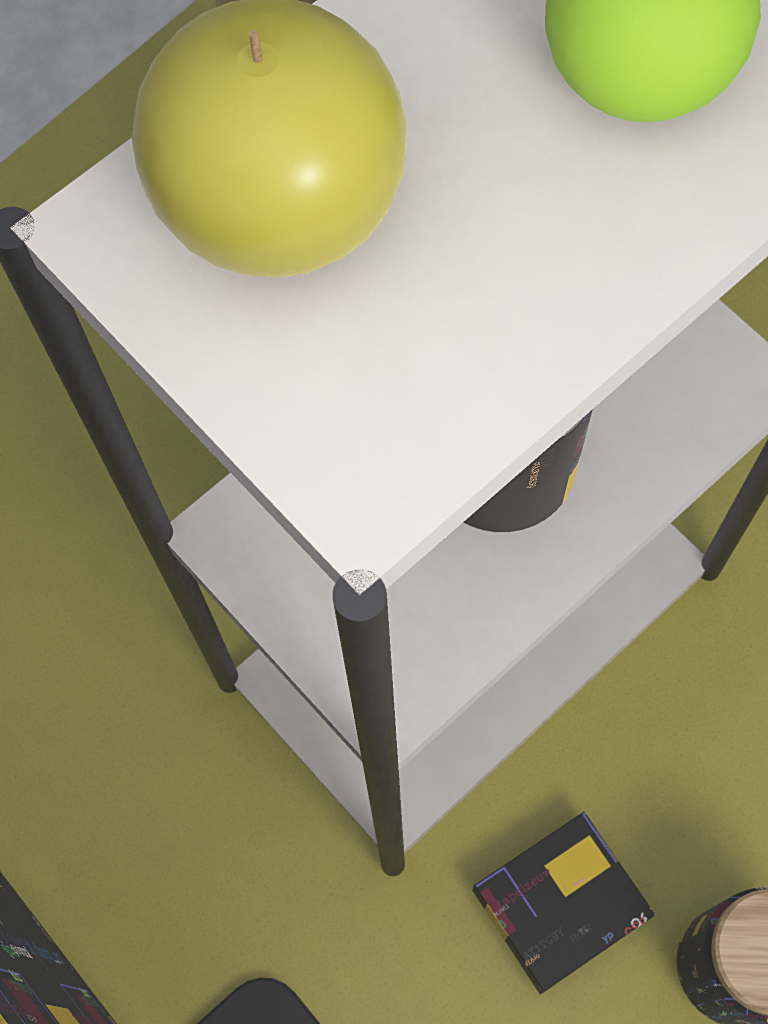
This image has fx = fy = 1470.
Q1. More than 100cm between the camera and pixel x=539, y=474? (Y/N)
A1. N.

Q2. More than 60cm between the camera and the box at x=562, y=902? (Y/N)
A2. Y.

Q3. More than 30cm between the camera and pixel x=597, y=223? (Y/N)
A3. Y.

Q4. More than 20cm between the camera and pixel x=463, y=96? (Y/N)
A4. Y.

